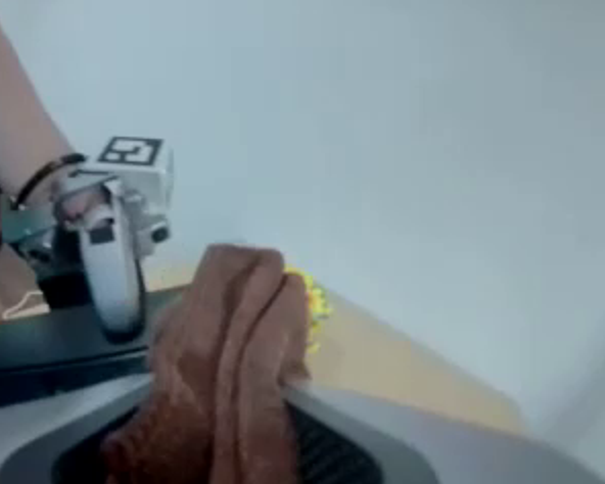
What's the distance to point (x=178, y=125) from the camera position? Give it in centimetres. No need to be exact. About 100 cm from the camera.
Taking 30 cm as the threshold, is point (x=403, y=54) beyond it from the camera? yes
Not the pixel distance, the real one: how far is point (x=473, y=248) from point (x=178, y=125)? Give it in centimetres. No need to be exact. Best guess: 100 cm.
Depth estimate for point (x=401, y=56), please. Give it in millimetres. I'd say 770 mm.
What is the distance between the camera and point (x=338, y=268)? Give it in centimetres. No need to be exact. Somewhere near 94 cm.
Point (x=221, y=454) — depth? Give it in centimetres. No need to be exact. I'd estimate 8 cm.
